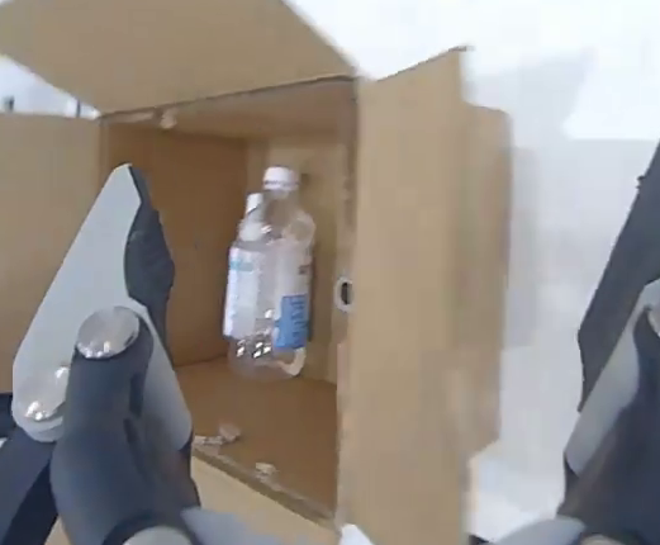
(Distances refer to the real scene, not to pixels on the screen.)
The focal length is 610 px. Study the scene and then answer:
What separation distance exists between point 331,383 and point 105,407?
0.47m

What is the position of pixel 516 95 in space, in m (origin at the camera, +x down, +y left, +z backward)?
(-0.122, -0.128, -0.410)

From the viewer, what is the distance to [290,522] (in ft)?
1.15

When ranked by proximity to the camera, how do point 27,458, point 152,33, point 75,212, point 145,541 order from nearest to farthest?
point 145,541
point 27,458
point 152,33
point 75,212

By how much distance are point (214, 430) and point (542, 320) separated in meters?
0.24

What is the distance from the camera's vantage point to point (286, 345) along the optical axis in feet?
1.76

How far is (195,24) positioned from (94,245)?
25.2 centimetres

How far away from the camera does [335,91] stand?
337 mm

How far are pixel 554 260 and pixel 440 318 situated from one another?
0.624 feet

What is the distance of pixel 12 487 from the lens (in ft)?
0.29

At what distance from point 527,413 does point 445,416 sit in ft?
0.67

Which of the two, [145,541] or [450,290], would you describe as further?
[450,290]

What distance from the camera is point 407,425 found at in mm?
273

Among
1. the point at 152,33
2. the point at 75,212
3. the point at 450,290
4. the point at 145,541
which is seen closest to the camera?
the point at 145,541

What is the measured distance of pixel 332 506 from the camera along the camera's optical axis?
343 mm

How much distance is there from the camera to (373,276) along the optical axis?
0.29m

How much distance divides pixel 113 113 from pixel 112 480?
18.46 inches

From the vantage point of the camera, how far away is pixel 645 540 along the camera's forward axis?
0.07 metres

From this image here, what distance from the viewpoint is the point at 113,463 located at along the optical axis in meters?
0.08

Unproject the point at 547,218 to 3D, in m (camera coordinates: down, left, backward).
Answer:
(-0.034, -0.144, -0.401)

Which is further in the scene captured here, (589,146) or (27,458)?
(589,146)

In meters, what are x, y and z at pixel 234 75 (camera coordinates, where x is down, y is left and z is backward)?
(-0.116, 0.060, -0.360)
